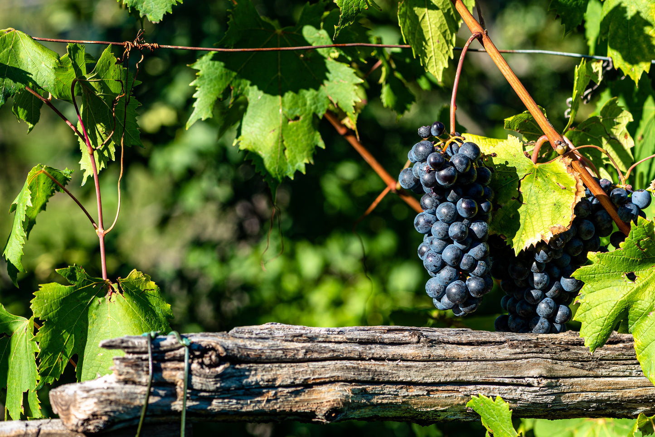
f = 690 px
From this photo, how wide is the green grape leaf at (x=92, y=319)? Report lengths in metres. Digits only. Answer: 0.097
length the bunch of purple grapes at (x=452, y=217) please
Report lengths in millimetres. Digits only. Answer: 137
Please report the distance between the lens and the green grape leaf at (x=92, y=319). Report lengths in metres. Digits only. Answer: 0.511
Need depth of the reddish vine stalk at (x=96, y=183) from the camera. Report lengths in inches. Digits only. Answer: 20.5
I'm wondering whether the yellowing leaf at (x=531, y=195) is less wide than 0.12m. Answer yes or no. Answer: yes
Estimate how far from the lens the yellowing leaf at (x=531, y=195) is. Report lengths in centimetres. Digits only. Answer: 48.6
